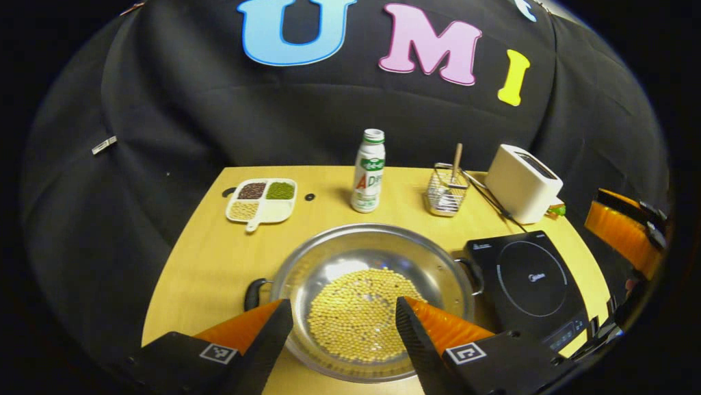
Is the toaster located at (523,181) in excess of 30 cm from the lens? Yes.
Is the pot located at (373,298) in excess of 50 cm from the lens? No.
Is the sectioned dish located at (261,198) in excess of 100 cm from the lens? No.
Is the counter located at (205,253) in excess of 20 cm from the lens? Yes.
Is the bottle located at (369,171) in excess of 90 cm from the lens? No.
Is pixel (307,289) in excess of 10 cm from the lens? Yes.
